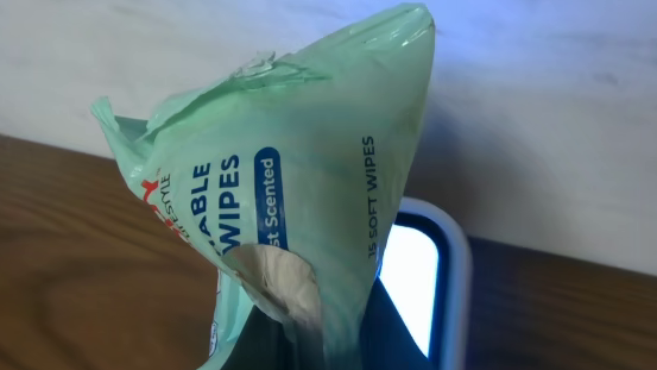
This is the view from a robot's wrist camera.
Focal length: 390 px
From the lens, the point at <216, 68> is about 201 mm away.
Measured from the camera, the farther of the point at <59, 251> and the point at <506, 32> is the point at <59, 251>.
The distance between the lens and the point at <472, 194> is 230 mm.
